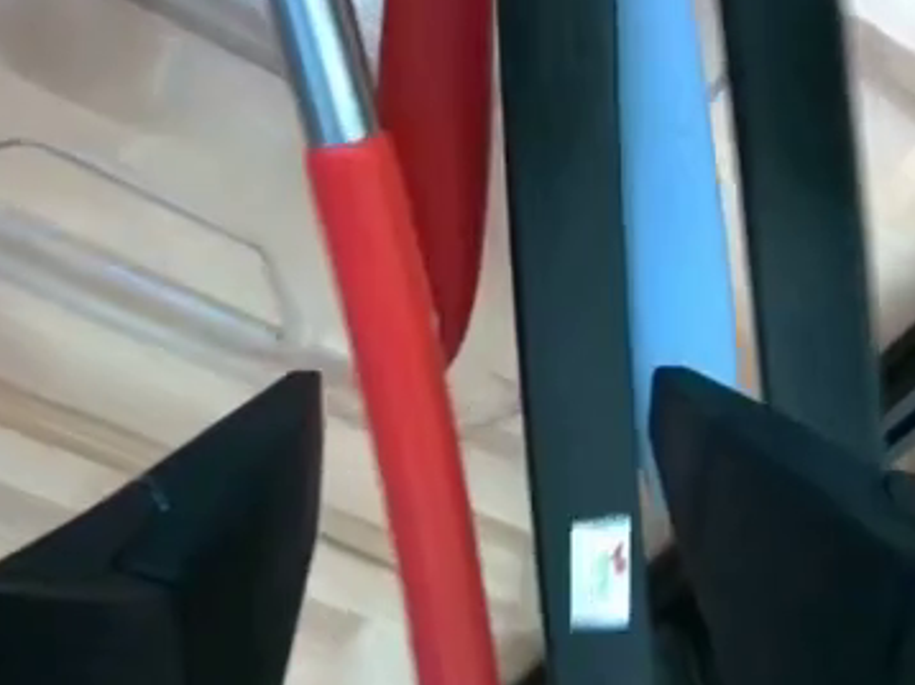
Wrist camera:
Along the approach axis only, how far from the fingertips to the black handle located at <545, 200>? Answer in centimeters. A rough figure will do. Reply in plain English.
Along where the gripper points, the separation between its tips and the black handle located at <545, 200> is 3cm.
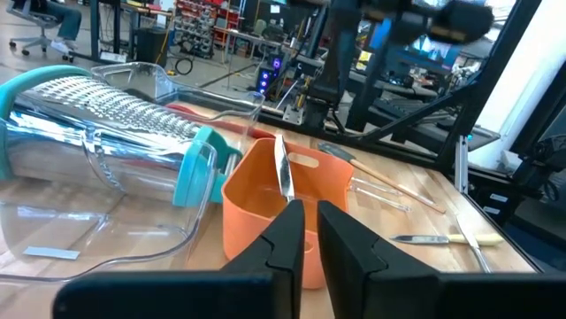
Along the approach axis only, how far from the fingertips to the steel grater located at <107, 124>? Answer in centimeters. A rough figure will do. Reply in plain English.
Along where the gripper points, the separation between its tips and the steel grater located at <107, 124> is 21cm.
